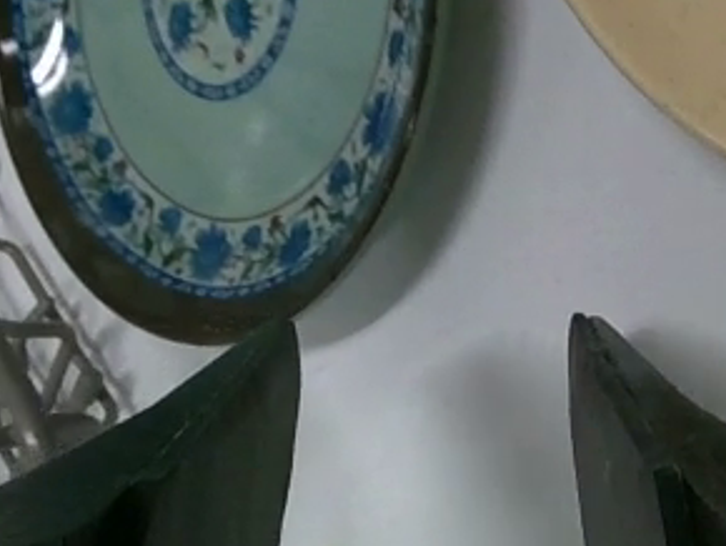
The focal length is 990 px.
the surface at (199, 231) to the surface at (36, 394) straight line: 4 inches.
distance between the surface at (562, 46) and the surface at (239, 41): 3 inches.
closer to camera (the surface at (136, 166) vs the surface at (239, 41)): The surface at (239, 41).
